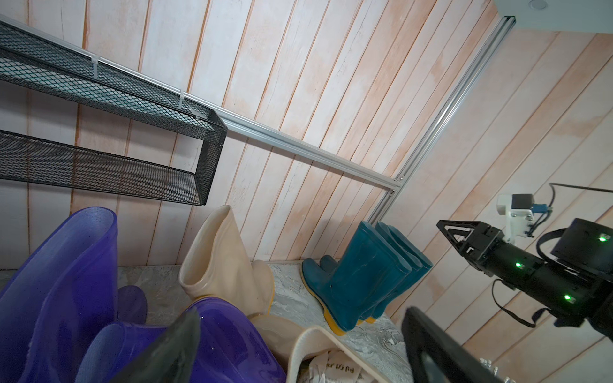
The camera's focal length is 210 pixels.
Q: to reach the beige boot at [218, 273] do the jaws go right? (Y/N)
A: N
Q: How far ahead of your fingertips is the beige boot at [218, 273], counting only the way the gripper faces?
A: 16.2 cm
